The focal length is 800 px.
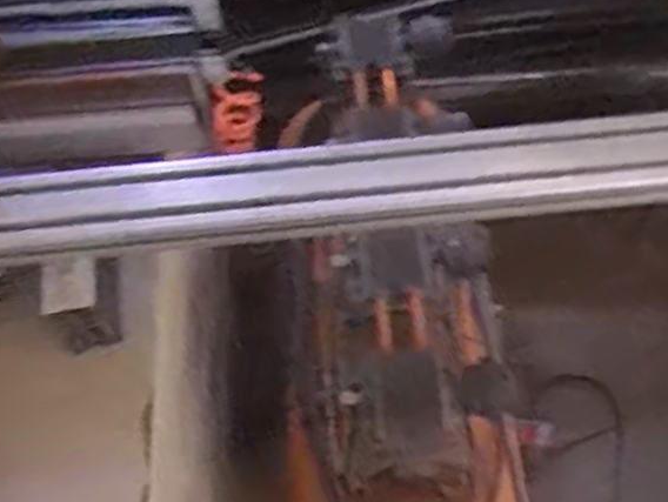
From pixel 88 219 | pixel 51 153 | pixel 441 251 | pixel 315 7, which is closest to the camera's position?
pixel 88 219

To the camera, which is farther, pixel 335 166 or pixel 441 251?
pixel 441 251

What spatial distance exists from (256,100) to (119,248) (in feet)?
1.52

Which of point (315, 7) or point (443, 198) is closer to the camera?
point (443, 198)

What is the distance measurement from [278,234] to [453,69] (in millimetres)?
908

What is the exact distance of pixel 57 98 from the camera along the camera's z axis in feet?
2.79

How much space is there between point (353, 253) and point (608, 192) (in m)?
0.33

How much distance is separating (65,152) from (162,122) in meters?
0.11

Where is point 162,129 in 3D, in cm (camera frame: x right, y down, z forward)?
(-18.0, -12.8, 84.7)

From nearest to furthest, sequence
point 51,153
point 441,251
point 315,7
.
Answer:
point 51,153
point 441,251
point 315,7

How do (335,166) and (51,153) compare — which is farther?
(51,153)

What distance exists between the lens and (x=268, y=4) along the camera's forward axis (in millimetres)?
1482

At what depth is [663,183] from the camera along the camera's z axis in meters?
0.75

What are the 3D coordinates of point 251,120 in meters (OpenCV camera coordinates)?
(-0.118, -0.186, 1.141)

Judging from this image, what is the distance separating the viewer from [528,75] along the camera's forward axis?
151.1cm

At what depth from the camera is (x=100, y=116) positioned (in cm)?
84.1

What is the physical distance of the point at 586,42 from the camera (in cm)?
149.1

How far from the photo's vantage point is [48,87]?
0.87m

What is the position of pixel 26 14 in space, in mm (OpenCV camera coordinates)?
(-361, -277, 943)

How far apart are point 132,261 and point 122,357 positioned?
0.11 m

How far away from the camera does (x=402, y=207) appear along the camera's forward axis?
75.3cm

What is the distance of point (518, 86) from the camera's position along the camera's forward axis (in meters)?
1.51
